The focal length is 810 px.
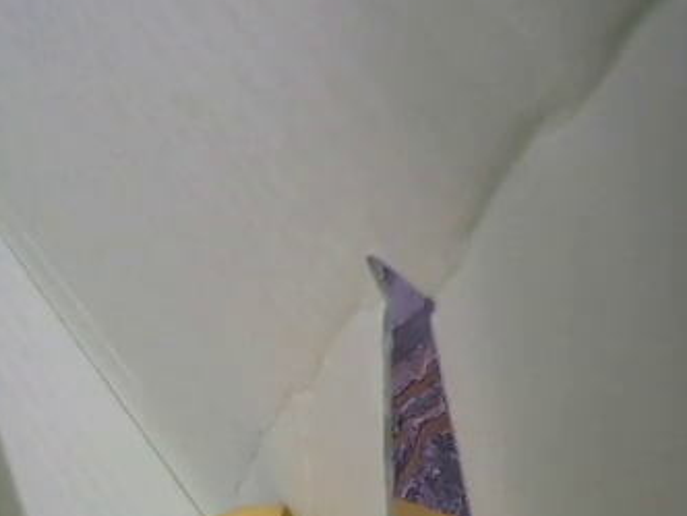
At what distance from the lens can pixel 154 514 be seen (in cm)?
18.0

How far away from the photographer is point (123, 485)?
0.18 metres

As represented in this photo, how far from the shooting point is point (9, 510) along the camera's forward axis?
7.02 inches

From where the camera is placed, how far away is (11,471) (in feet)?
0.60

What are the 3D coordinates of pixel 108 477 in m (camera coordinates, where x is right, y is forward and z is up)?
(-0.053, 0.182, -0.050)

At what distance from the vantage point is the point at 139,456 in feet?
0.60

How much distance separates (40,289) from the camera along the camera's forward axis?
0.626 feet

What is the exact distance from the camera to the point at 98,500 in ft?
0.59

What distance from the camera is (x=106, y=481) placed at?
7.18 inches

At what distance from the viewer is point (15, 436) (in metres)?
0.18
